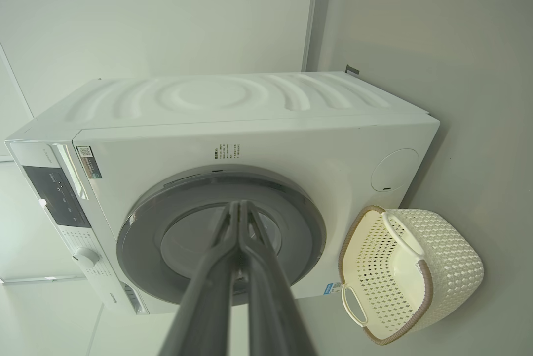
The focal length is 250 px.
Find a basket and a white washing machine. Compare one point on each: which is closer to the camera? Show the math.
Basket: pixel (408, 276), depth: about 60.1 cm
White washing machine: pixel (154, 149), depth: about 41.3 cm
Compare the depths: 41.3 < 60.1
Answer: white washing machine
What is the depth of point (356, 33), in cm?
78.3
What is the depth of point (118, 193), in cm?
45.4
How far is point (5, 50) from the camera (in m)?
0.816
